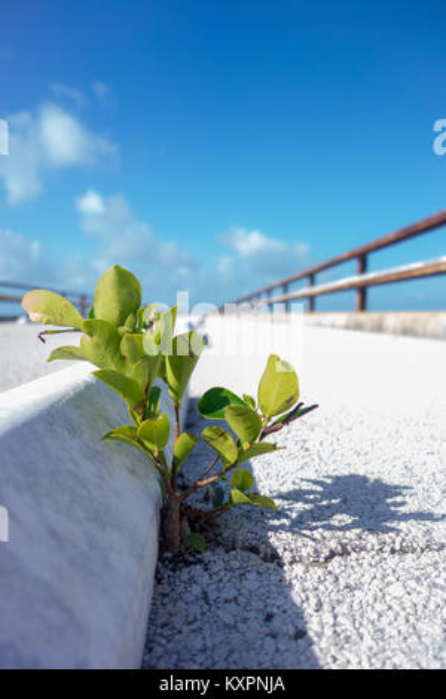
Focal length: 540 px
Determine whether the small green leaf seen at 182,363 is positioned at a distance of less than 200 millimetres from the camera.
Nope.

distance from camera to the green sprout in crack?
348 millimetres.

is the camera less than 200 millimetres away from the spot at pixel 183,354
Nope.

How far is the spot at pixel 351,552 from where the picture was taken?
378 millimetres.

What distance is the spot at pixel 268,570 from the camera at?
361 millimetres.

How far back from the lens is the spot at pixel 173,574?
347 millimetres.

